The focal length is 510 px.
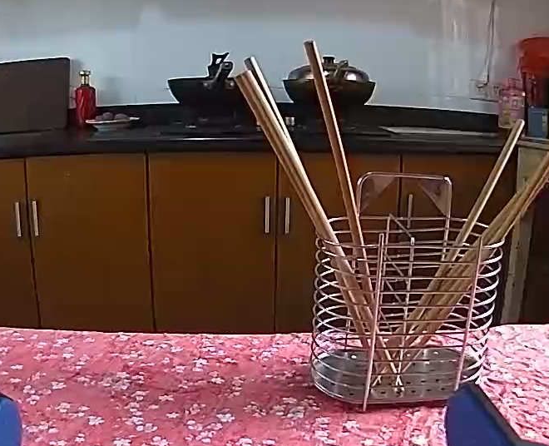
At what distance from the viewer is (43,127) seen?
1828 mm

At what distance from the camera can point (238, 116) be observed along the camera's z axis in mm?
1678

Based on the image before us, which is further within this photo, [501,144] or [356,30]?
[356,30]

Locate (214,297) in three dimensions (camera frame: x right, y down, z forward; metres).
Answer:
(-0.182, 0.225, 1.541)

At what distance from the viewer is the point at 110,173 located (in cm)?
142.6

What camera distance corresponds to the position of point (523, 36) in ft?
6.641

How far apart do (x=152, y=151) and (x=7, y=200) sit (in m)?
0.479

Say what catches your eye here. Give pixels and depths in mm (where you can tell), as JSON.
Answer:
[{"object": "table run dark-topped kitchen counters", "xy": [71, 138], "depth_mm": 1504}, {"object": "wire utensil holder", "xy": [406, 320]}]

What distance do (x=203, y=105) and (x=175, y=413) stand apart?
1385 mm

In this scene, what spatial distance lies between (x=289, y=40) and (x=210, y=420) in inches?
71.57

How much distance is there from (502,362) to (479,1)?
2014mm

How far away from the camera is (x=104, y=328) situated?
5.011 feet

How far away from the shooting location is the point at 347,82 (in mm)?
1631

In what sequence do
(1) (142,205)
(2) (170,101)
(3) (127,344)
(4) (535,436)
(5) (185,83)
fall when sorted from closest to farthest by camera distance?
1. (4) (535,436)
2. (3) (127,344)
3. (1) (142,205)
4. (5) (185,83)
5. (2) (170,101)

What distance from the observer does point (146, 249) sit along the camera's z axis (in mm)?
1485

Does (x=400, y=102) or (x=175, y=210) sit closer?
(x=175, y=210)

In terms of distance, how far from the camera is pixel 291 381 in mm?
410

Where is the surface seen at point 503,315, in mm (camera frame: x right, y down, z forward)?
(770, 300, 1576)
